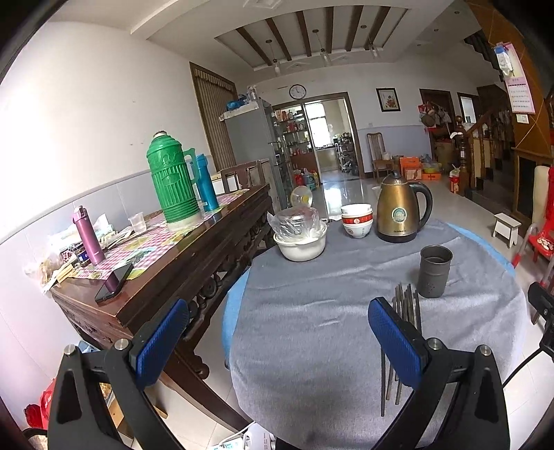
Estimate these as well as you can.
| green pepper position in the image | No green pepper in view. |
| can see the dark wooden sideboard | Yes. |
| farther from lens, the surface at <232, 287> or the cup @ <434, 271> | surface at <232, 287> |
